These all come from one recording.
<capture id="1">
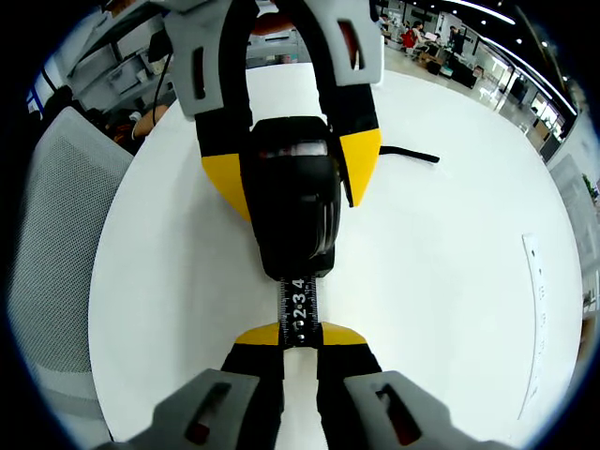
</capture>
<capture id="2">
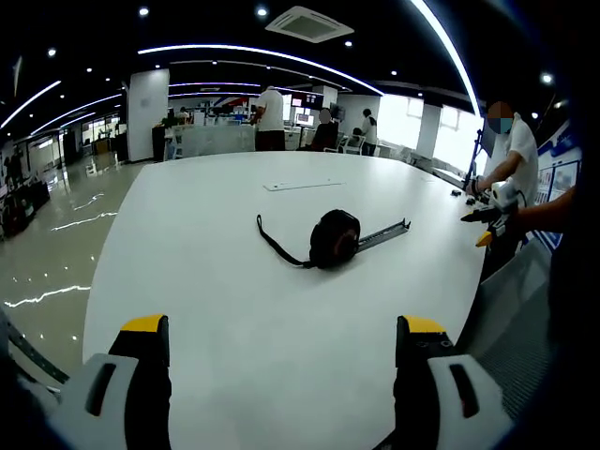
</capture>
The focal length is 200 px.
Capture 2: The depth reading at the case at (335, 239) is 282 millimeters.
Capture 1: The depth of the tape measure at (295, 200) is 79 millimeters.
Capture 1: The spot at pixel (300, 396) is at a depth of 101 millimeters.
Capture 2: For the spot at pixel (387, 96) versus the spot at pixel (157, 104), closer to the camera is the spot at pixel (157, 104).
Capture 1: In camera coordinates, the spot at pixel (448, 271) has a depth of 130 millimeters.
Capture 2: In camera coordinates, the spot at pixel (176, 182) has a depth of 572 millimeters.
